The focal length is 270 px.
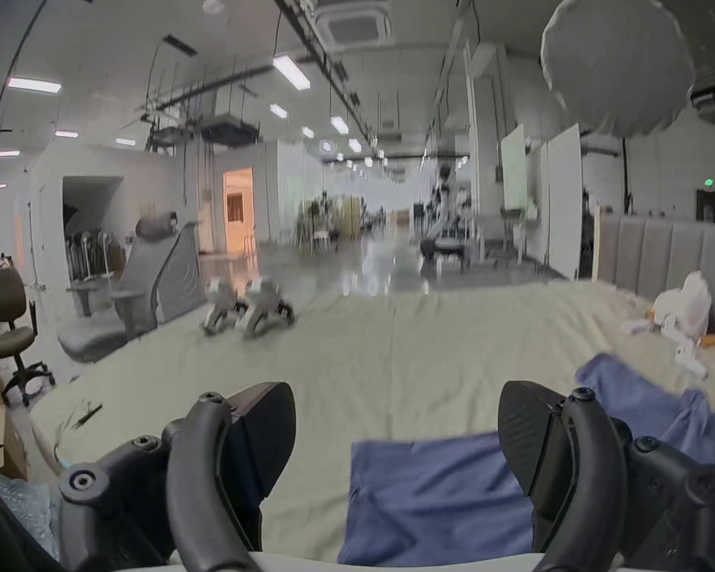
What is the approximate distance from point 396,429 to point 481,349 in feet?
1.161

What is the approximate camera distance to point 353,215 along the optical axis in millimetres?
6930

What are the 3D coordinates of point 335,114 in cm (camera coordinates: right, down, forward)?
(-75.1, -466.0, 648.8)

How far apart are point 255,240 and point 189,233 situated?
4775 mm

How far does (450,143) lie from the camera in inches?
249.14

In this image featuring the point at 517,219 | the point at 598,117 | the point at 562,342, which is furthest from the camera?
the point at 517,219

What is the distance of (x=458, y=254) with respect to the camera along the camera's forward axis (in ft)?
12.617

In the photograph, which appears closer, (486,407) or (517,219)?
(486,407)

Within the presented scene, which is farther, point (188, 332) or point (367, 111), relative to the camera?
point (367, 111)

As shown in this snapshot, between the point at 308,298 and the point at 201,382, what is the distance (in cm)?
66.4

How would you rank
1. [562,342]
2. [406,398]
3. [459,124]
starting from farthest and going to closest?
[459,124] → [562,342] → [406,398]

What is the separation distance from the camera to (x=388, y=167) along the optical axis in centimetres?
692.1

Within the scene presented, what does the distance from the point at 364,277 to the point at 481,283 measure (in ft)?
5.218

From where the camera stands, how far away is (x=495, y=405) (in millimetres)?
446

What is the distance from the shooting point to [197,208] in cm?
642.1

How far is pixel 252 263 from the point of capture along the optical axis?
5.399 m

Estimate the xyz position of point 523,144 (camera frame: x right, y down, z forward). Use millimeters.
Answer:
(2399, -2060, 3105)

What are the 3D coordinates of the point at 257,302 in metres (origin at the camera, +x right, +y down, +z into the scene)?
(-0.343, 0.058, 0.900)

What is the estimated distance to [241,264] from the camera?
537.7cm

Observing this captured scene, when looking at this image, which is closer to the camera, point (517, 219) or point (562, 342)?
point (562, 342)

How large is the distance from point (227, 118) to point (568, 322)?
714.7 centimetres

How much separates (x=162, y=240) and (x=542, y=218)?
13.859 feet

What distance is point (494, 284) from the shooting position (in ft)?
9.397
